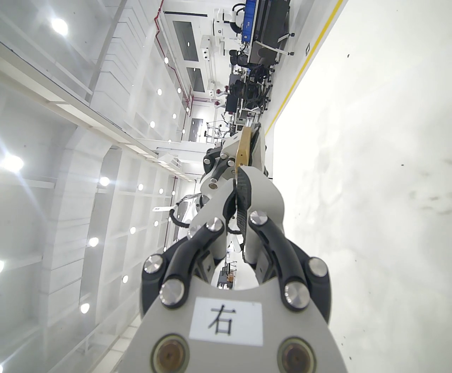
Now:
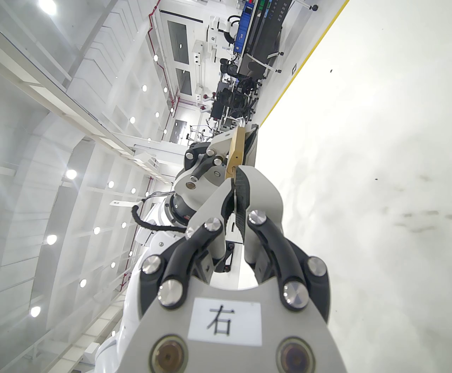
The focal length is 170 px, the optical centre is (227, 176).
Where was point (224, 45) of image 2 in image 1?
[232, 35]
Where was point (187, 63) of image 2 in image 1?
[196, 60]
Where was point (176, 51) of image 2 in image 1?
[184, 50]
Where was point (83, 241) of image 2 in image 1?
[122, 241]
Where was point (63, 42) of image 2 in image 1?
[80, 60]
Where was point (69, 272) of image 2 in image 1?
[111, 270]
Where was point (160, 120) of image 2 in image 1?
[178, 120]
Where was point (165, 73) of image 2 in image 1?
[177, 74]
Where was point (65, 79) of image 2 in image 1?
[86, 94]
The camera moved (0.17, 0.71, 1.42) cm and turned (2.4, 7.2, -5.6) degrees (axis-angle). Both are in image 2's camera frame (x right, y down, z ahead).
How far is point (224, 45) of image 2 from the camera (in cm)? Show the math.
Match in image 1: (232, 35)
Lens distortion: small
Corrected for the turn = (232, 35) rotated by (-2.4, -7.2, 5.6) degrees = (224, 47)
Disparity in y = 47 - 45 = 2 px, too small to triangulate
Depth: about 366.4 cm
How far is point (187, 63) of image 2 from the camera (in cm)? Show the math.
Match in image 1: (196, 60)
Lens distortion: small
Corrected for the turn = (196, 60) rotated by (-2.4, -7.2, 5.6) degrees = (186, 64)
Disparity in x = 186 - 187 = -1 px, too small to triangulate
Depth: about 602.3 cm
